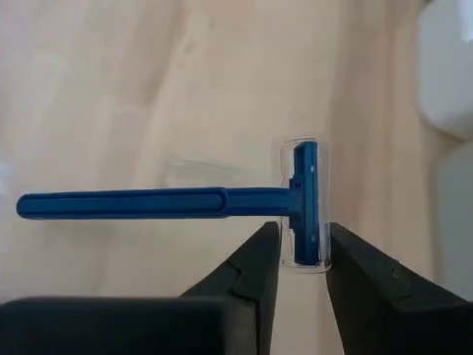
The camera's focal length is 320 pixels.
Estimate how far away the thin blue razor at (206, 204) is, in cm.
9.6
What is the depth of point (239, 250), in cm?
8.0
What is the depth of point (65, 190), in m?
0.14
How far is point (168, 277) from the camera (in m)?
0.15
